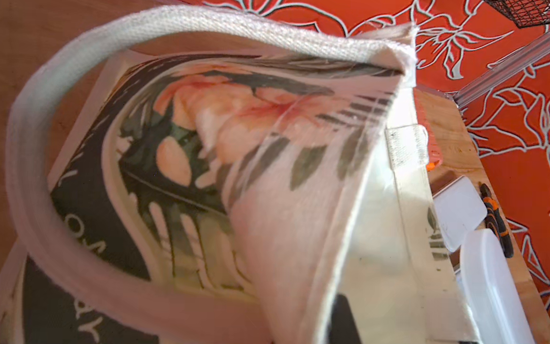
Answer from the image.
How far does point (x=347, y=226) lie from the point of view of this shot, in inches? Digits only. 3.4
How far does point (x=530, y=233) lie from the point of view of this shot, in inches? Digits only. 29.6
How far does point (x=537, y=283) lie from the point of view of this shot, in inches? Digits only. 29.3
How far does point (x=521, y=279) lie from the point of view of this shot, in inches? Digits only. 25.7
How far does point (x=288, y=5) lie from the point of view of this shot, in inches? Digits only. 20.6
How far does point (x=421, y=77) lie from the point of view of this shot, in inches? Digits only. 30.8
